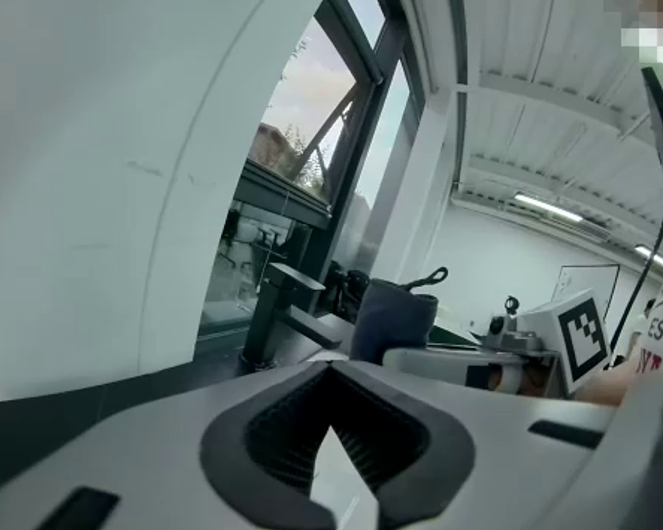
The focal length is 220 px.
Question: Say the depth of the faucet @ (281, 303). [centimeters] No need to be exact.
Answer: 36cm.

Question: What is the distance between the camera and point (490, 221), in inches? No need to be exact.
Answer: Roughly 150in from the viewpoint.

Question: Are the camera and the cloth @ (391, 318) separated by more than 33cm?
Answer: No.

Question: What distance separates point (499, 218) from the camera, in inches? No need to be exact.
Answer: Its depth is about 147in.

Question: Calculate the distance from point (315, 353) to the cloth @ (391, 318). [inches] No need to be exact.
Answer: 16in

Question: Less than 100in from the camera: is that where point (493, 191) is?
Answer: No.

